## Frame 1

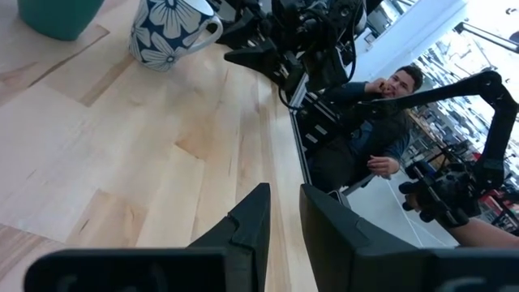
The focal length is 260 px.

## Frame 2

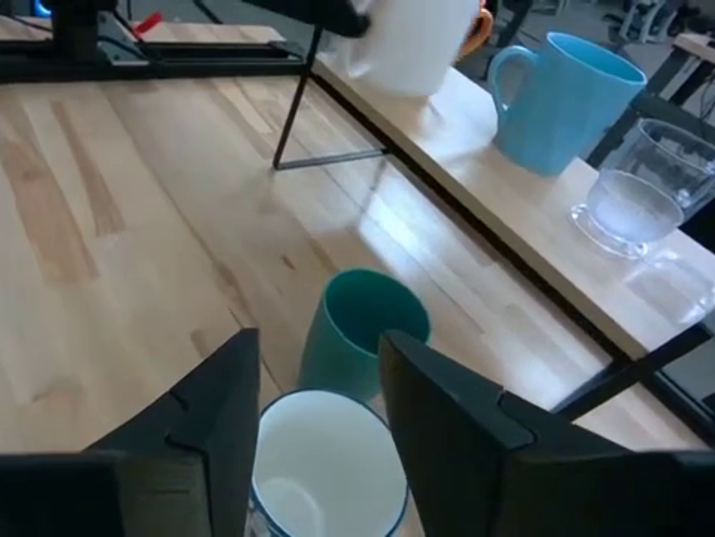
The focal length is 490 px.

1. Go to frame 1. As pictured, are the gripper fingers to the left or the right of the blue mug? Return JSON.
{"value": "right"}
